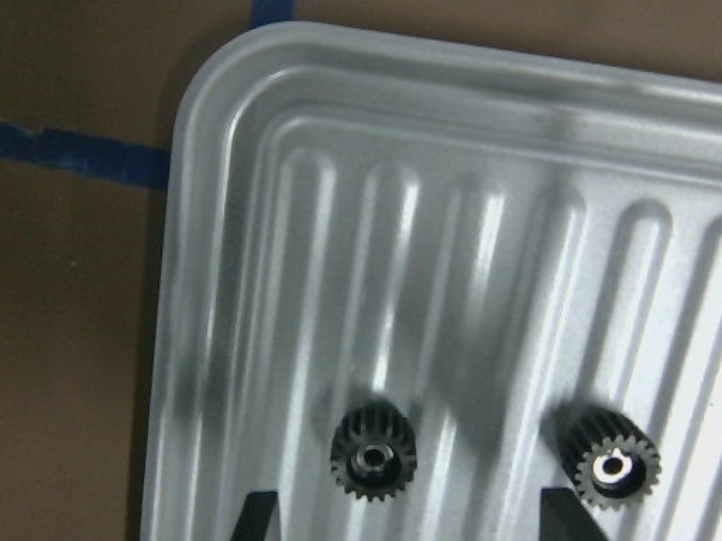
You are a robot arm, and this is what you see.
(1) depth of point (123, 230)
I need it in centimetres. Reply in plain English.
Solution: It's about 16.4cm away.
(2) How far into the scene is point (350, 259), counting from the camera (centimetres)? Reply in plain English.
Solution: Estimated at 15.9cm.
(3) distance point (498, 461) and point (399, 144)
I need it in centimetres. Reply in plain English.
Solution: Close to 8.4cm.
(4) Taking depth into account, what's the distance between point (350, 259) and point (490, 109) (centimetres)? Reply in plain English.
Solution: ~4.8cm
